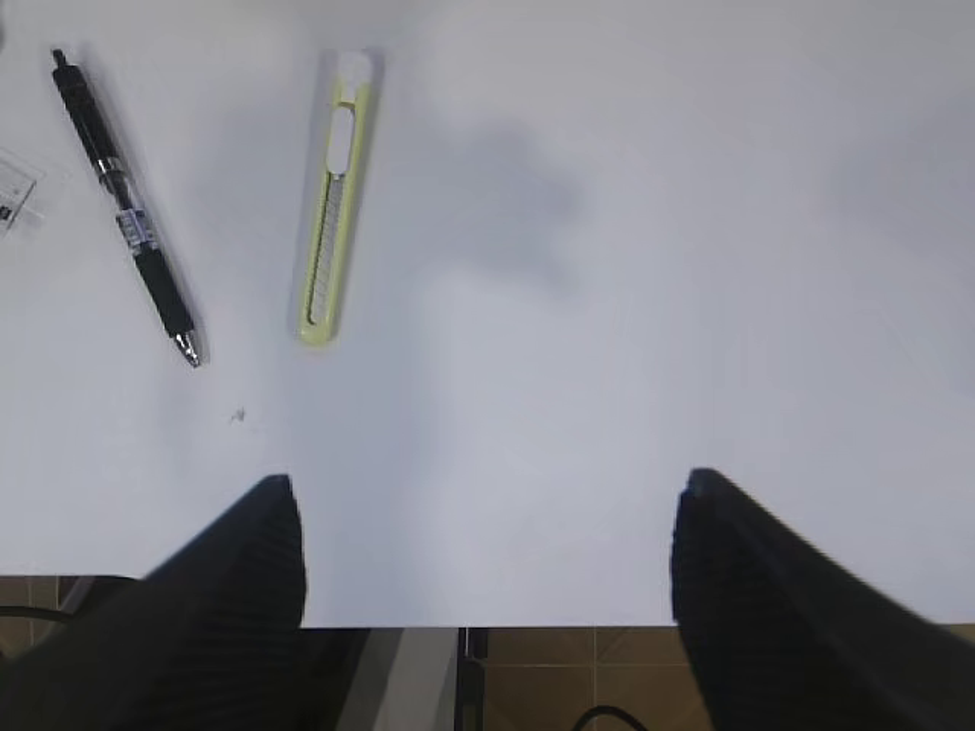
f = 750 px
For this frame, decide whether the end effector is aligned with the slim yellow-green plastic utility knife to within 3 cm. Nope.
Distance between end-effector fingertips and the pen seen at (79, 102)? A rough figure will do. Reply in plain English. From the fingertips, the distance to the pen comes to 29 cm.
Distance the end effector must still advance to draw level with the slim yellow-green plastic utility knife? A rough figure will do. Reply in plain English. The approach depth from the fingertips to the slim yellow-green plastic utility knife is about 22 cm.
